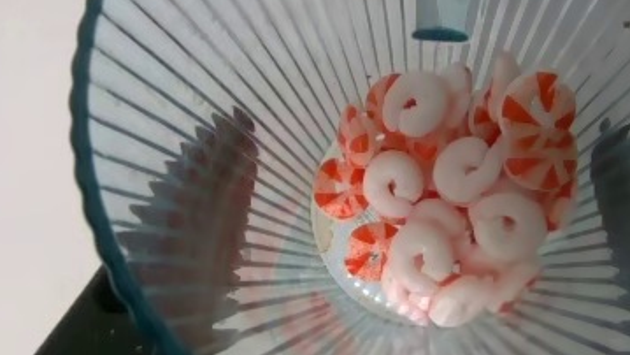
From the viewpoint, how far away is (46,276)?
42.7cm

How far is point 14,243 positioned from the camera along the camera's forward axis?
0.428m

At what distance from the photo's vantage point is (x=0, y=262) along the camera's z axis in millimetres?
434

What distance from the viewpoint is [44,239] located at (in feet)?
1.378

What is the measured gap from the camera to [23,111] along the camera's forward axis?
0.404m

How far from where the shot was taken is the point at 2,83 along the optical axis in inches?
15.88

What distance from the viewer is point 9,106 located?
40.6cm

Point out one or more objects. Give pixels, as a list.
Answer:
- cup (258, 44)
